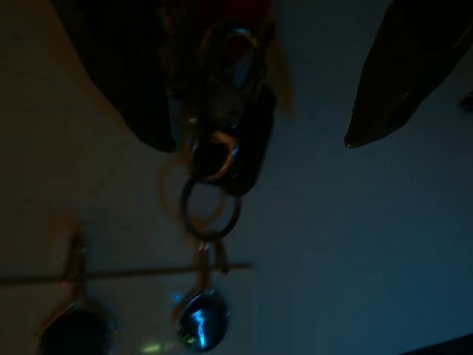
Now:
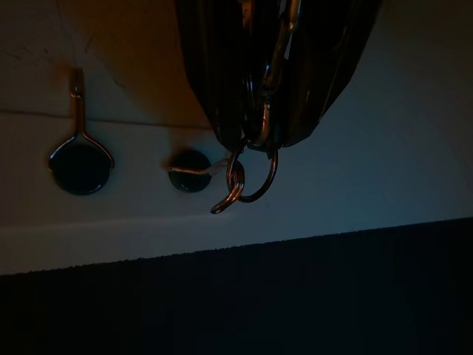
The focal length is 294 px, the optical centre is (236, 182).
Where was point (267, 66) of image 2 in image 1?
moved
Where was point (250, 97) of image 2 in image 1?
moved
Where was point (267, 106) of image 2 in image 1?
moved
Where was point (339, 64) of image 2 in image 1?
on the gripper
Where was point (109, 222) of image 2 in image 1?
out of view
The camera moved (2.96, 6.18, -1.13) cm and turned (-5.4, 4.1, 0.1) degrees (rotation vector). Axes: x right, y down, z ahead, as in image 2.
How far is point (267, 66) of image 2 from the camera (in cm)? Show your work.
Match in image 1: it moved, so can't triangulate
Depth ≈ 7.6 cm
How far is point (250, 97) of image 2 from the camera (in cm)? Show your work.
Match in image 1: it moved, so can't triangulate
Depth ≈ 8.3 cm
